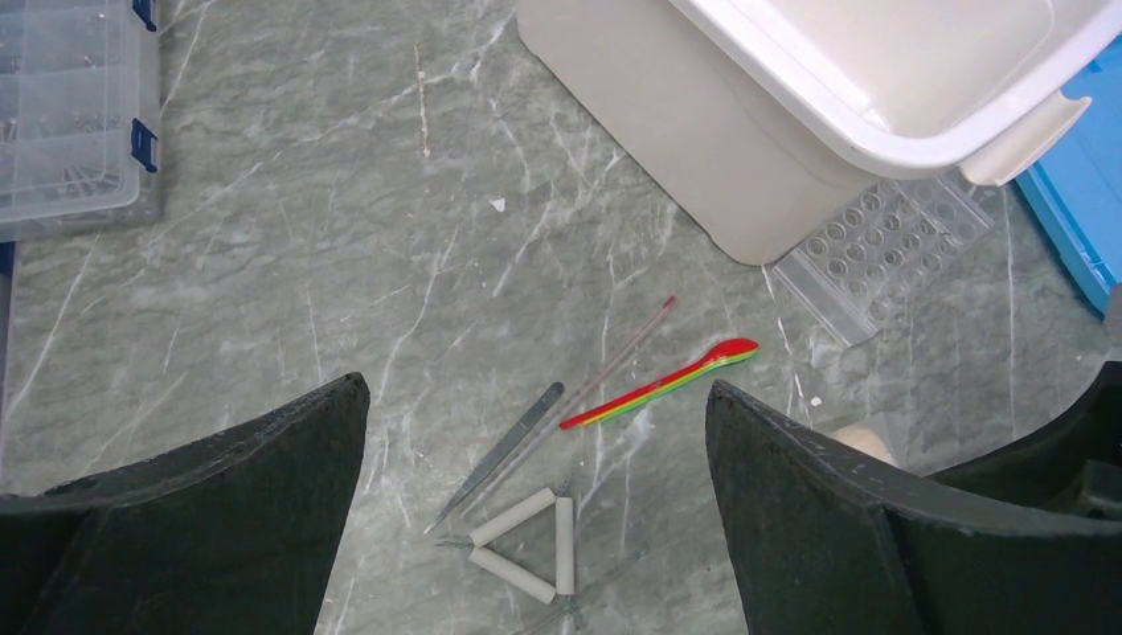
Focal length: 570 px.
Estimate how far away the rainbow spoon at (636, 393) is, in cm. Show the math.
Real size ≈ 14.4 cm
Edge pixels: (560, 427), (754, 341)
Size in the image = √((754 - 560)² + (427 - 341)²) = 212 px
Depth = focal length · real size / size in the image = 570 · 14.4 / 212 = 38.7 cm
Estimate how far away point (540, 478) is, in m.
0.36
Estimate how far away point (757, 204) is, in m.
0.34
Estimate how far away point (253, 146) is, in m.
0.41
